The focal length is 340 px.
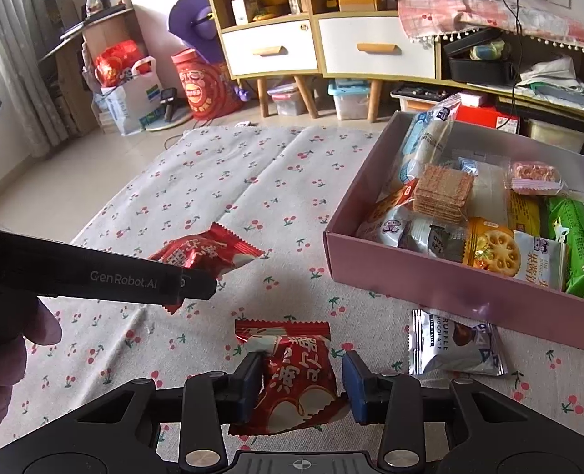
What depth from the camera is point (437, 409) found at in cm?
7.5

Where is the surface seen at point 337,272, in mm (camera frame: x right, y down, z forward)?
(29, 23, 216)

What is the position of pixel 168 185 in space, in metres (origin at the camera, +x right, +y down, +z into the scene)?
(-0.144, -0.063, 0.377)

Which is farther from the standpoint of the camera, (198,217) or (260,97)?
(260,97)

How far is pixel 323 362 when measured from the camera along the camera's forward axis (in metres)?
0.118

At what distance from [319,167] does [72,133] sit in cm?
233.0

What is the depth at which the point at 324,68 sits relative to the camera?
1019 millimetres

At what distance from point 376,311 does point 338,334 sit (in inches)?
1.10

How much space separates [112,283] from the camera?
110mm

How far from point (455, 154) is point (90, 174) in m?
1.604

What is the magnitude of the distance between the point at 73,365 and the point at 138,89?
160.0cm

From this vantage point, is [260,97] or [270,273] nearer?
[270,273]

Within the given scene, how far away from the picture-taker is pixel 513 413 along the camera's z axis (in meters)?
0.060

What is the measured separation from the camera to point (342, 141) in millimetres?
372

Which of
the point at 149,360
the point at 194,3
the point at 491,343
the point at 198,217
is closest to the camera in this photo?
the point at 491,343

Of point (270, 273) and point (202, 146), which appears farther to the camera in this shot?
point (202, 146)

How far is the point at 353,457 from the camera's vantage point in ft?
0.171

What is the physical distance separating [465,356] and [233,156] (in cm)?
33.4

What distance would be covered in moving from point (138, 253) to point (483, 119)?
3.241 feet

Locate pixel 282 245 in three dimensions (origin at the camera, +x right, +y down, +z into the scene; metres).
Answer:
(-0.007, 0.006, 0.263)

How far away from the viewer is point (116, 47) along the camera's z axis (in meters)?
1.335

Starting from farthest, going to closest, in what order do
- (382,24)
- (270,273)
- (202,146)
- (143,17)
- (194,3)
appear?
1. (143,17)
2. (194,3)
3. (382,24)
4. (202,146)
5. (270,273)

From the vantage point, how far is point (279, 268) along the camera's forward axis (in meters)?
0.244
